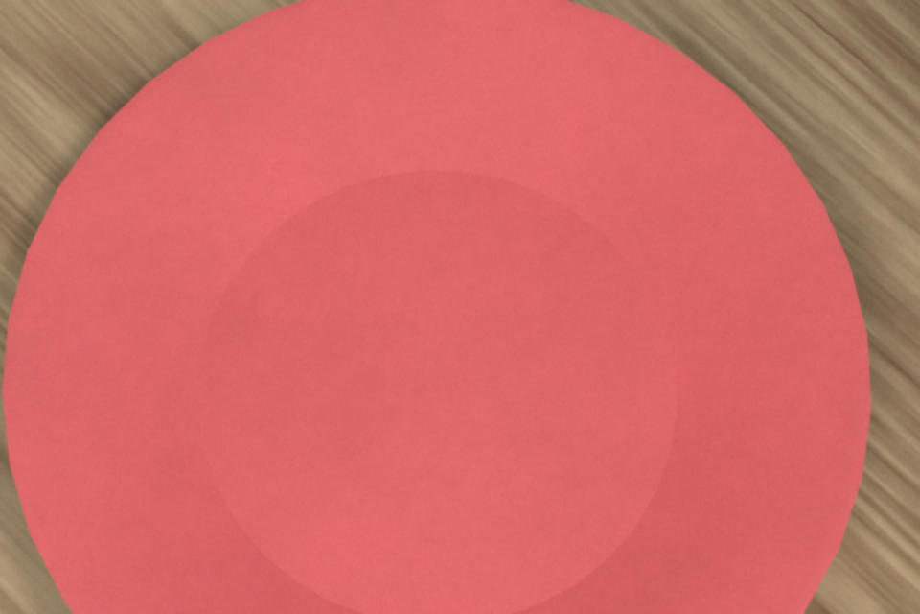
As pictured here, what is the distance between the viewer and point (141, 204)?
1.882 feet

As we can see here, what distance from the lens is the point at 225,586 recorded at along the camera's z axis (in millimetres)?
547

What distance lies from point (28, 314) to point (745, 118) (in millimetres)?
183

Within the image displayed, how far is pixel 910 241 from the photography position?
0.592 meters

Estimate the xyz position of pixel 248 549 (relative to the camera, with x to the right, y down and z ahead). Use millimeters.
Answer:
(-51, 58, 554)

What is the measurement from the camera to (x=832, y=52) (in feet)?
2.004

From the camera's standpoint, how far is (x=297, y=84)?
58.7 centimetres

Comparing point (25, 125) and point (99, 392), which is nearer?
point (99, 392)

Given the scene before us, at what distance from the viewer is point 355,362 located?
573 millimetres

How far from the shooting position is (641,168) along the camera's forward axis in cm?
58.5

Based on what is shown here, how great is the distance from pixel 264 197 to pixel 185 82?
0.035 m

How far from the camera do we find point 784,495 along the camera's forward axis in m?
0.550

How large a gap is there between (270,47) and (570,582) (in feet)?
0.506

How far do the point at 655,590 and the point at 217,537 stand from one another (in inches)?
4.14

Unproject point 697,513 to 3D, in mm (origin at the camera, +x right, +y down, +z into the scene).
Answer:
(57, 50, 556)

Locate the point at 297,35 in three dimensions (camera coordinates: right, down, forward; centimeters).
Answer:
(-4.1, -6.9, 58.6)

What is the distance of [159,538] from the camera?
548 millimetres

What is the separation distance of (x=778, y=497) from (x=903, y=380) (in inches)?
2.07

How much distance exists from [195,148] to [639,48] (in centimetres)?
11.5
